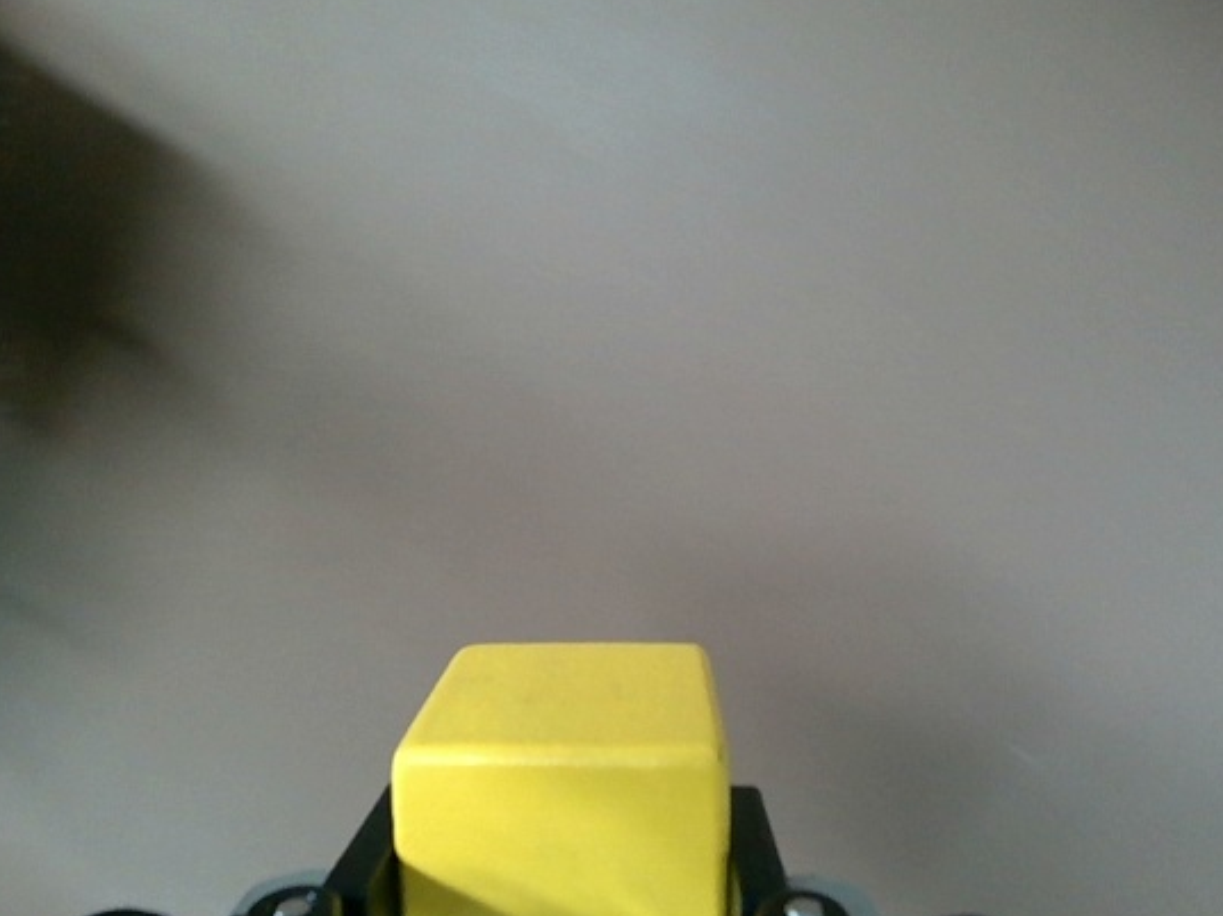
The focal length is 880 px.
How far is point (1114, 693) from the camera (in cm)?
38.9
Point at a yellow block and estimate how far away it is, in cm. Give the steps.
Location: (556, 766)
Opposite edges: (395, 843), (727, 843)
Size in the image = 727 - 395 = 332 px
Real size ≈ 4.9 cm
Depth = focal length · real size / size in the image = 880 · 4.9 / 332 = 13.0 cm
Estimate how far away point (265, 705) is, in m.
0.464
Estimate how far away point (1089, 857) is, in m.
0.405
